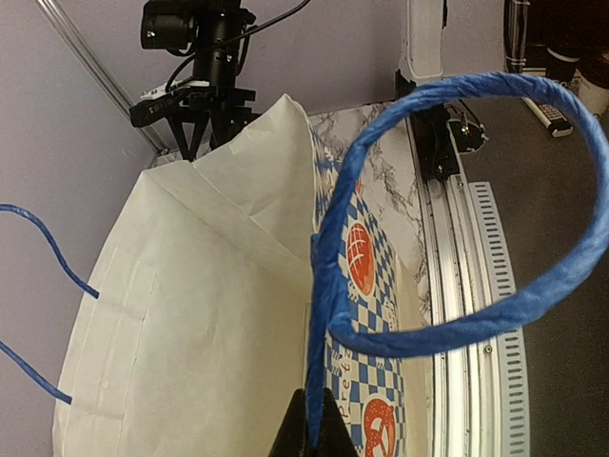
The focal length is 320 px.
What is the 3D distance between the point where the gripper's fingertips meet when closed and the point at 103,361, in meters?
0.158

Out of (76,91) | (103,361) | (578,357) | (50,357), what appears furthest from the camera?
(76,91)

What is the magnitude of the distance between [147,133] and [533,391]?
1084mm

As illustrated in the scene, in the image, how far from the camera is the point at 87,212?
0.660 m

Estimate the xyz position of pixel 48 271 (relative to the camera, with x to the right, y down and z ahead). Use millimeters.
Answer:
(-571, 80, 536)

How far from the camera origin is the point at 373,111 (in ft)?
2.160

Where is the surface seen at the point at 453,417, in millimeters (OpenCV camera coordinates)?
(179, 228, 331)

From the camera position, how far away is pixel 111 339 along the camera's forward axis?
17.8cm

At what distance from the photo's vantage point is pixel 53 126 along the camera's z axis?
559mm

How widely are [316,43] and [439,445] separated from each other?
2.510 feet

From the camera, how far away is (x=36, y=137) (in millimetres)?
515

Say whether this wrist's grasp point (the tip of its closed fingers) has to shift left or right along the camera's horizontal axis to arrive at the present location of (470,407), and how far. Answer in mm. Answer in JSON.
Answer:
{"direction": "right", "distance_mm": 201}

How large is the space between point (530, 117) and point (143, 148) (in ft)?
3.345

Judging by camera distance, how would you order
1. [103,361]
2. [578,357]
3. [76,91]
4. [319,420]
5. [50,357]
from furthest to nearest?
[76,91] → [50,357] → [578,357] → [103,361] → [319,420]

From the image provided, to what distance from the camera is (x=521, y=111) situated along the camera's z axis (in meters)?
0.540

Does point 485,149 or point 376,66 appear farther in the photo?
point 376,66

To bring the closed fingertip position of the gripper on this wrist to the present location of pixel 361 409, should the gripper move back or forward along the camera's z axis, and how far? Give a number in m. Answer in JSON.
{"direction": "forward", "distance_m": 0.055}

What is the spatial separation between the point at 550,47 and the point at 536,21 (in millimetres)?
73

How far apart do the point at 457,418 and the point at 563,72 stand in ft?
2.420

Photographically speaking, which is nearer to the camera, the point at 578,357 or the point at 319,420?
the point at 319,420

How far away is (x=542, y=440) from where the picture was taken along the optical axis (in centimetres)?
27.1

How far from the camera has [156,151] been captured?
2.989 feet

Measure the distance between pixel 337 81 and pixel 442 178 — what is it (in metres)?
0.374

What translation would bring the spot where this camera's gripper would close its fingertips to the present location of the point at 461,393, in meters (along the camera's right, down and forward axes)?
(0.191, 0.148, 0.251)

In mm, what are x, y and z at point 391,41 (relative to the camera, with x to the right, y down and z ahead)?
(178, -423, 601)

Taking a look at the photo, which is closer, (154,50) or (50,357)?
(50,357)

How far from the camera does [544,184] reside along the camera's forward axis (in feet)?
1.466
